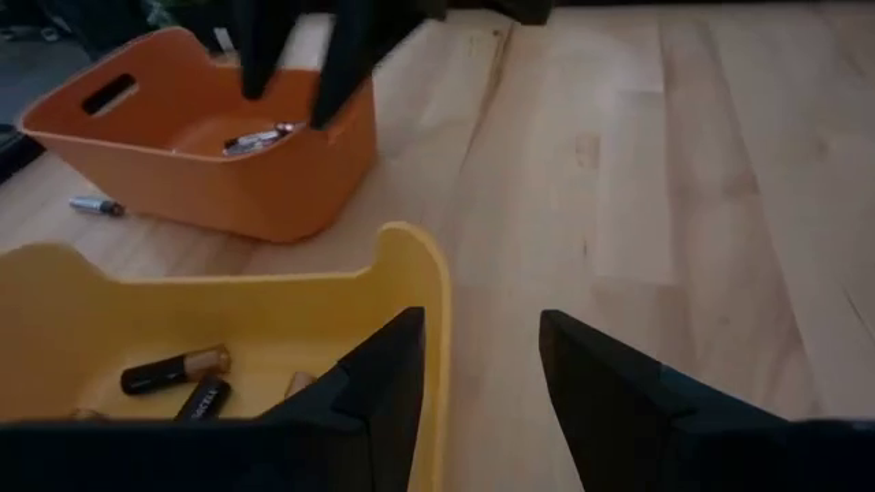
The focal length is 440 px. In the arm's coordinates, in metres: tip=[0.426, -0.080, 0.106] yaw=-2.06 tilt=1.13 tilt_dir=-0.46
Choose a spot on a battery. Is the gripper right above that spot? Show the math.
Battery: at (201, 407)
Spot straight below the gripper: (484, 469)
Error right in the picture ~ -0.130 m
Error up in the picture ~ 0.028 m
Picture right, in the arm's axes = (cos(yaw), sin(yaw)) = (cos(-2.06), sin(-2.06)) = (-0.470, -0.883)
Picture up, in the arm's axes = (-sin(yaw), cos(yaw)) = (0.883, -0.470)
Move = error right * picture right + error up * picture up = -0.130 * (-0.470, -0.883) + 0.028 * (0.883, -0.470) = (0.086, 0.102) m
Goal = tip + move = (0.426, -0.080) + (0.086, 0.102) = (0.512, 0.022) m
Distance to move = sqrt(0.086**2 + 0.102**2) = 0.133 m
Lined up (within 0.02 m)? 0.133 >= 0.02, so no
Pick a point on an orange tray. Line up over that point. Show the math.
Orange tray: at (138, 122)
Spot straight below the gripper: (484, 469)
Error right in the picture ~ -0.248 m
Error up in the picture ~ 0.245 m
Picture right, in the arm's axes = (cos(yaw), sin(yaw)) = (cos(-2.06), sin(-2.06)) = (-0.470, -0.883)
Picture up, in the arm's axes = (-sin(yaw), cos(yaw)) = (0.883, -0.470)
Move = error right * picture right + error up * picture up = -0.248 * (-0.470, -0.883) + 0.245 * (0.883, -0.470) = (0.333, 0.104) m
Goal = tip + move = (0.426, -0.080) + (0.333, 0.104) = (0.759, 0.024) m
Distance to move = sqrt(0.333**2 + 0.104**2) = 0.349 m
Lined up already (within 0.02 m)? 0.349 >= 0.02, so no
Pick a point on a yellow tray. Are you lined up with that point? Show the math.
Yellow tray: at (92, 323)
Spot straight below the gripper: (484, 469)
Error right in the picture ~ -0.196 m
Error up in the picture ~ 0.069 m
Picture right, in the arm's axes = (cos(yaw), sin(yaw)) = (cos(-2.06), sin(-2.06)) = (-0.470, -0.883)
Picture up, in the arm's axes = (-sin(yaw), cos(yaw)) = (0.883, -0.470)
Move = error right * picture right + error up * picture up = -0.196 * (-0.470, -0.883) + 0.069 * (0.883, -0.470) = (0.153, 0.141) m
Goal = tip + move = (0.426, -0.080) + (0.153, 0.141) = (0.579, 0.061) m
Distance to move = sqrt(0.153**2 + 0.141**2) = 0.208 m
Lined up (within 0.02 m)? 0.208 >= 0.02, so no
